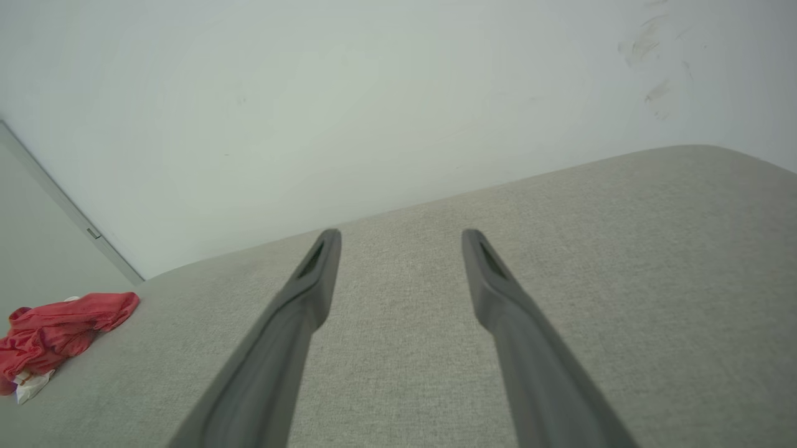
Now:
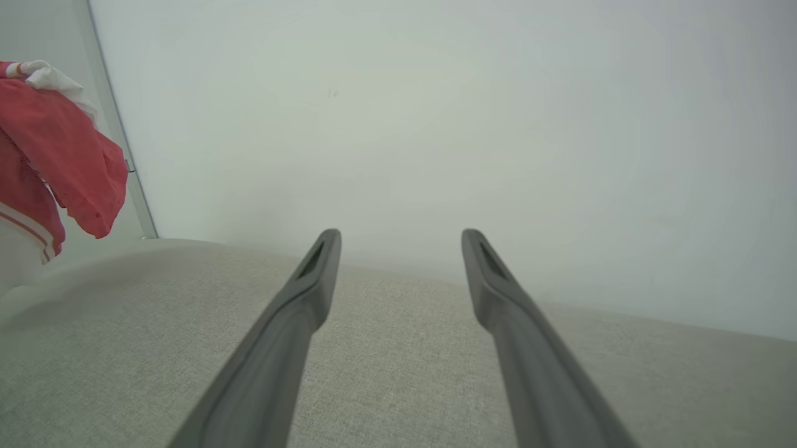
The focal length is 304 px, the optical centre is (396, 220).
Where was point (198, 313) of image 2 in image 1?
[210, 300]
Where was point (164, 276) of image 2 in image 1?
[171, 294]
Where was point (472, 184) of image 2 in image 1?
[384, 130]
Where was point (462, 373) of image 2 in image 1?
[399, 253]
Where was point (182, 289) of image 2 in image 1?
[189, 294]
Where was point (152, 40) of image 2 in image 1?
[63, 112]
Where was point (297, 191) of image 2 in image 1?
[250, 193]
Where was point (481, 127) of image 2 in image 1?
[370, 81]
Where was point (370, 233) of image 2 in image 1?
[324, 202]
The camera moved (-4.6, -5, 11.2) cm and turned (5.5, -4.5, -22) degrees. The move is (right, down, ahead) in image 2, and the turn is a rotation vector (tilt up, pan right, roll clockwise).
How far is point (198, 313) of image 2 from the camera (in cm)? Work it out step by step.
Match in image 1: (210, 300)
Lens distortion: small
Corrected for the turn = (210, 300) rotated by (-5.5, 4.5, 22) degrees = (217, 257)
Parallax in y = 257 − 313 = -56 px
Pixels from centre = 257 − 220 = 37 px
Depth = (focal length × move down − pixels from centre × move ahead) ÷ parallax = (304 × (-5) − 37 × 11.2) ÷ (-56) = (-1520 − 414.4) ÷ (-56) = -1934.4 ÷ (-56) = 34.5 cm
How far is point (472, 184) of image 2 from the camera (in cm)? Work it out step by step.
Match in image 1: (384, 130)
Lens distortion: small
Corrected for the turn = (384, 130) rotated by (-5.5, 4.5, 22) degrees = (436, 166)
Parallax in x = 436 − 472 = -36 px
Pixels from centre = 436 − 396 = 40 px
Depth = (focal length × move right − pixels from centre × move ahead) ÷ parallax = (304 × (-4.6) − 40 × 11.2) ÷ (-36) = (-1398.4 − 448) ÷ (-36) = -1846.4 ÷ (-36) = 51.3 cm
